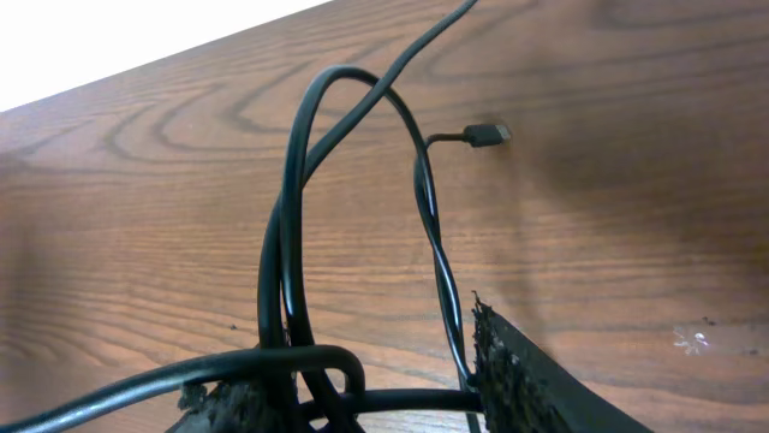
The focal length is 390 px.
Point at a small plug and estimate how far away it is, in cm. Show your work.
Position in the image: (482, 134)
Edge pixels: (465, 137), (508, 132)
Span in pixels = √((508 − 465)² + (137 − 132)²) = 43 px
Real span ≈ 3.0 cm
Distance = focal length × real span / span in pixels = 390 × 3.0 / 43 = 27.2 cm
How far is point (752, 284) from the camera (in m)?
0.205
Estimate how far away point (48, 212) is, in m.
0.479
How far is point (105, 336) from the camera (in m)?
0.388
